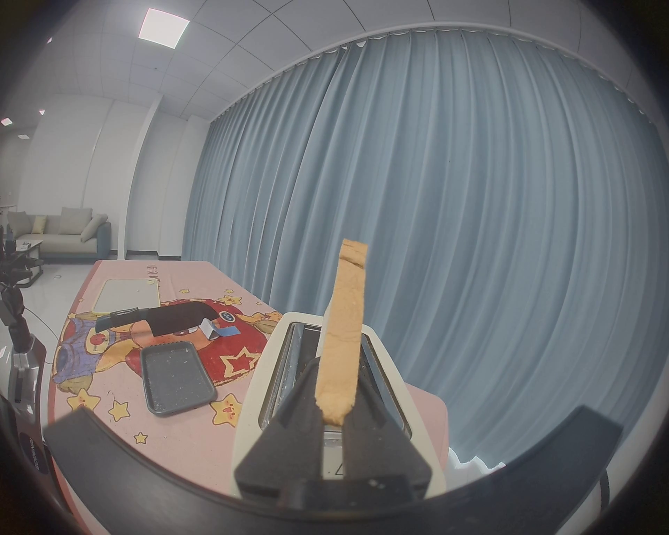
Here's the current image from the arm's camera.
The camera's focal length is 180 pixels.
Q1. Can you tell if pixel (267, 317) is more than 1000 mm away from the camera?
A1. no

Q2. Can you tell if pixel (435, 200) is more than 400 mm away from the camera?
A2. yes

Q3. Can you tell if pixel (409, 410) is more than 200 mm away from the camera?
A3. no

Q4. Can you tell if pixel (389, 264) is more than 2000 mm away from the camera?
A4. no

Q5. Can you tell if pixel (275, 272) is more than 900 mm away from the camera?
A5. yes

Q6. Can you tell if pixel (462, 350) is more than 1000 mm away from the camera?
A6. no

